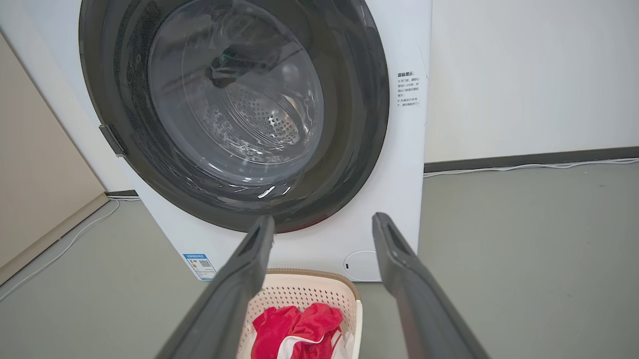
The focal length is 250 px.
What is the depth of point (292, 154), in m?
0.460
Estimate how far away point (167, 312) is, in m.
0.667
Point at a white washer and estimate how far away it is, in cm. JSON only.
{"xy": [325, 35], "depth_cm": 32.1}
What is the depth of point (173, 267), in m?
0.808
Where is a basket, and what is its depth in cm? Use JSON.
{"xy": [293, 287], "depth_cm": 52.2}
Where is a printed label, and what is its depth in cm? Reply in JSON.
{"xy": [407, 100], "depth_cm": 36.0}
